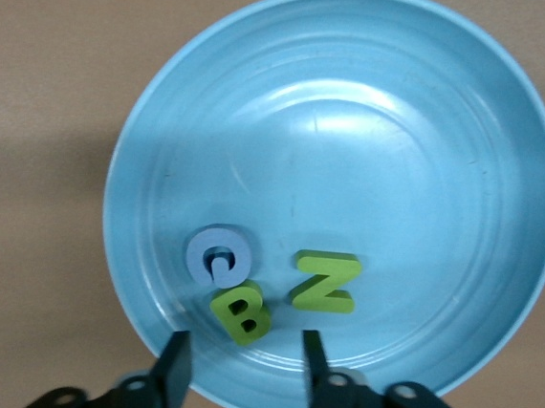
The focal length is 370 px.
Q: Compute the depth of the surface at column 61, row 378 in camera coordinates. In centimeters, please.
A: Approximately 20.2 cm.
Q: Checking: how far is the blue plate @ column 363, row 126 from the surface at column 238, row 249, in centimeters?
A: Approximately 8.1 cm.
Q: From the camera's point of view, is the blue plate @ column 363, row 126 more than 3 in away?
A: Yes.
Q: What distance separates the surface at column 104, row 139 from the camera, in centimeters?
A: Approximately 17.2 cm.
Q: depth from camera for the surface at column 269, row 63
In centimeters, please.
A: Approximately 15.9 cm.
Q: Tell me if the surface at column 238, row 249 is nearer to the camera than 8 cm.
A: No.
